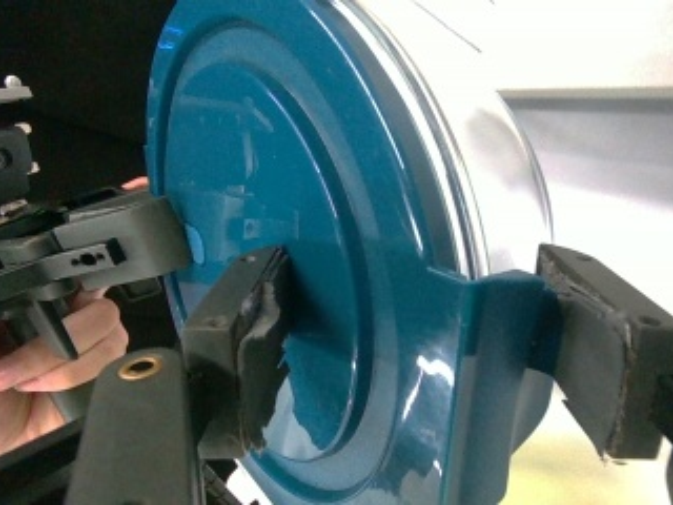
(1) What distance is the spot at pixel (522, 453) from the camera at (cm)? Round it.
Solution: roughly 18 cm
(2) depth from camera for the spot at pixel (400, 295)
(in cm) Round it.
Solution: roughly 7 cm
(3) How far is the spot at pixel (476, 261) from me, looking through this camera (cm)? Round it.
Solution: roughly 7 cm
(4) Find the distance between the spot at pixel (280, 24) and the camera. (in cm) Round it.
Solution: roughly 9 cm
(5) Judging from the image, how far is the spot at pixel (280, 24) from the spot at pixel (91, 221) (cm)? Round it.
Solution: roughly 12 cm
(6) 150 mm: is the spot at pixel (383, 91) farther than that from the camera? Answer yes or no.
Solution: no
